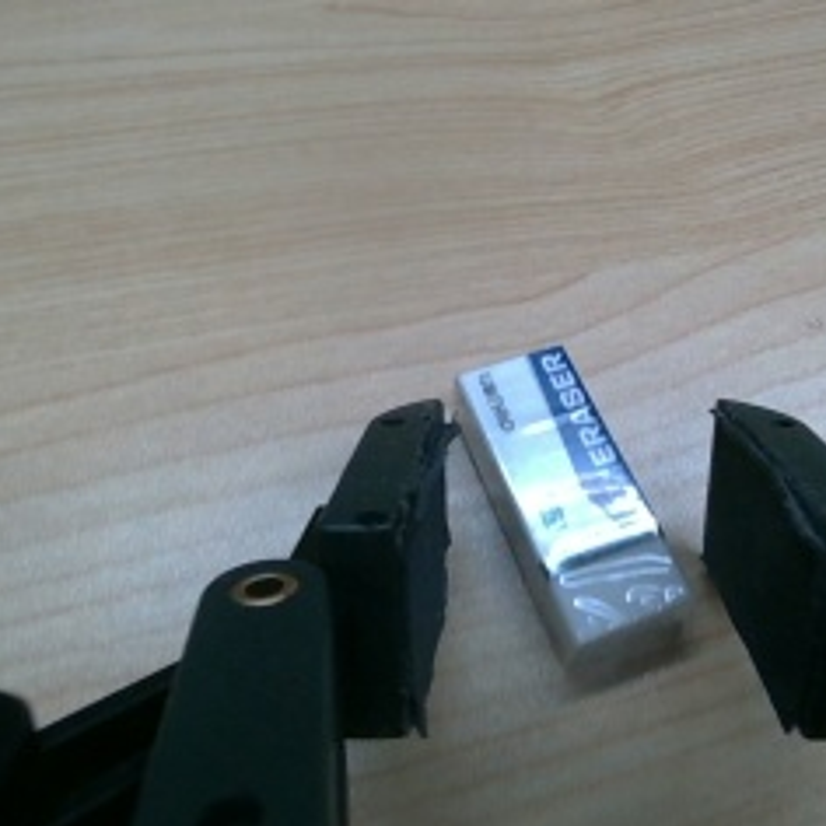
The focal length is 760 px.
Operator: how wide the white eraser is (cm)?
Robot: 1.9 cm.
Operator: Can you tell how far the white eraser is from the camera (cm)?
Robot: 10.2 cm.
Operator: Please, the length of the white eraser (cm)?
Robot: 4.6 cm.
